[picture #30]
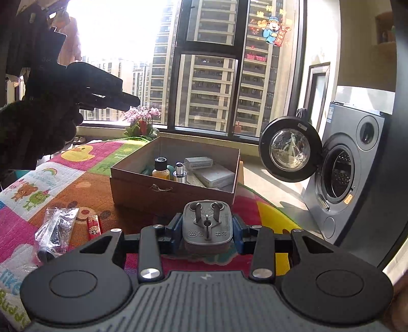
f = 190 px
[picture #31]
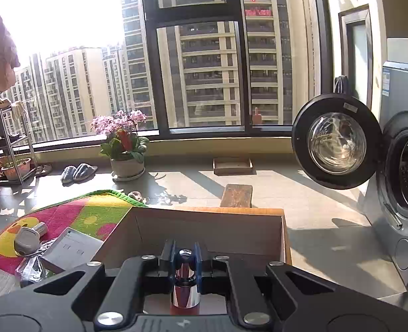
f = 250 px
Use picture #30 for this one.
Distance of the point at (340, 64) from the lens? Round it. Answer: around 98cm
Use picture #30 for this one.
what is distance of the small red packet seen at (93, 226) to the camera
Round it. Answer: around 24cm
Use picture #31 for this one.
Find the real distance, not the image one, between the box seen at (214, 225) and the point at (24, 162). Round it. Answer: around 251cm
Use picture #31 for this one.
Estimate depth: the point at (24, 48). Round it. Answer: around 176cm
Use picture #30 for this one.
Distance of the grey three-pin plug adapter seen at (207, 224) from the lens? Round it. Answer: around 12cm
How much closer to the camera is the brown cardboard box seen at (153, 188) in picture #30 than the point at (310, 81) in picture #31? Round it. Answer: 158cm
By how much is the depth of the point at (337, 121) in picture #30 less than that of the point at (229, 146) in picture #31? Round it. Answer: 96cm
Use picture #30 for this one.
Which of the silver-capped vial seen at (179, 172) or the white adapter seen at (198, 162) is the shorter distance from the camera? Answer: the silver-capped vial
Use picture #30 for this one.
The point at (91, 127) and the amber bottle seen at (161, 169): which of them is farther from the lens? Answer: the point at (91, 127)
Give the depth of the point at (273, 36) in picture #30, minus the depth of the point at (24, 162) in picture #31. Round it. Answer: -40cm
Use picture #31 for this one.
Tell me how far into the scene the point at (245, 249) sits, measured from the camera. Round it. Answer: around 31cm
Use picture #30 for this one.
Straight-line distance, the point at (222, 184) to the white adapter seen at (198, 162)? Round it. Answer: around 7cm
